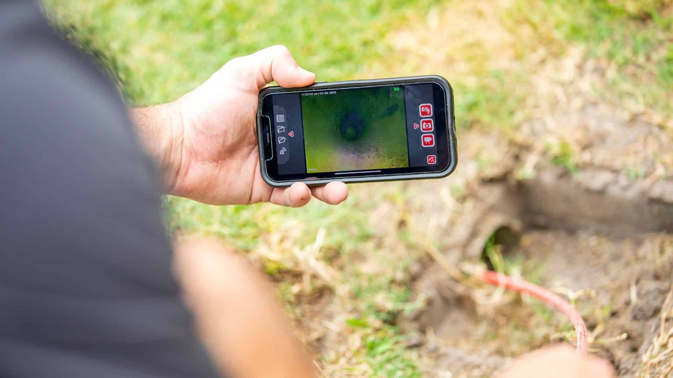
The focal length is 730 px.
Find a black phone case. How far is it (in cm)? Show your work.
Position in the image: (367, 83)
Edge pixels: (258, 137), (454, 123)
Span in pixels = √((454 - 258)² + (137 - 123)²) = 196 px
Actual span ≈ 15.1 cm
Depth = focal length · actual span / span in pixels = 730 · 15.1 / 196 = 56.2 cm
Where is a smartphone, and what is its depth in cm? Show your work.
Position in the image: (357, 131)
Edge pixels: (258, 137), (454, 124)
Span in pixels = √((454 - 258)² + (137 - 124)²) = 196 px
Actual span ≈ 15.4 cm
Depth = focal length · actual span / span in pixels = 730 · 15.4 / 196 = 57.4 cm
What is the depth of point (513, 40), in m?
0.762
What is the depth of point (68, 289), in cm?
34.2
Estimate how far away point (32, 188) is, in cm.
34.1
